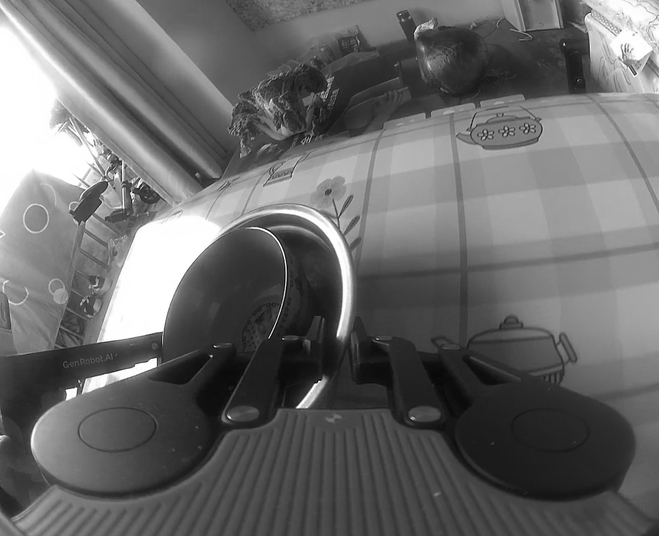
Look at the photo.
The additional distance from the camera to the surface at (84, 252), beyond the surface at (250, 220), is 62.4 inches.
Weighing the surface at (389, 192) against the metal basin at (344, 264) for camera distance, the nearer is the metal basin at (344, 264).
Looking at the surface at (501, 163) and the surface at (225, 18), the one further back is the surface at (225, 18).
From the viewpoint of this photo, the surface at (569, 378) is 4.3 inches away.
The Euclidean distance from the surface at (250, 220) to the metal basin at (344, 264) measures 3.3 inches.
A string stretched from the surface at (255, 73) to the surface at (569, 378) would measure 74.7 inches.
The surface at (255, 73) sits 61.1 inches from the camera.
